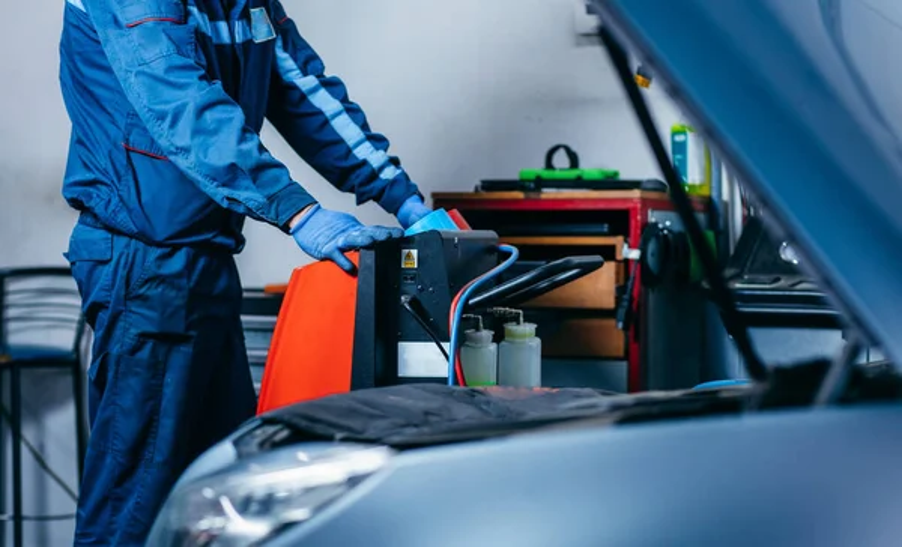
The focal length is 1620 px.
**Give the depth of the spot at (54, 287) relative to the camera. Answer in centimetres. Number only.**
472.2

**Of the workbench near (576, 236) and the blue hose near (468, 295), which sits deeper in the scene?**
workbench

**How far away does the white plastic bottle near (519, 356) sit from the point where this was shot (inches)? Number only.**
118.8

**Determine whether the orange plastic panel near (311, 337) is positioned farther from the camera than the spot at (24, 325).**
Nope.

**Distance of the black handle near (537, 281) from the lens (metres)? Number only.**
2.850

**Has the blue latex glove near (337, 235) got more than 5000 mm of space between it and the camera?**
Nope.

